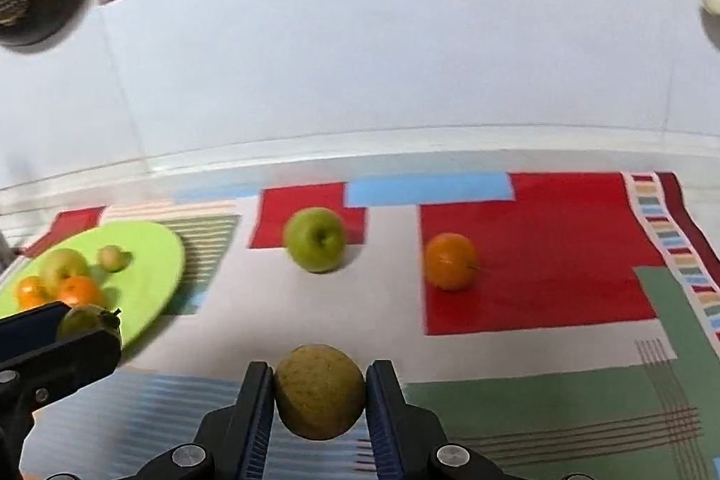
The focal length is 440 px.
Depth to the green apple located at (314, 240), please. 32.6 cm
how wide is the green apple located at (314, 240), more than 7 cm? no
Can I get the width of the orange located at (447, 259)? 3.8 cm
distance from camera to the orange located at (447, 259)? 29.0 cm
How far do you reckon the yellowish fruit located at (322, 396) is from the green apple located at (314, 240)? 22.2 cm
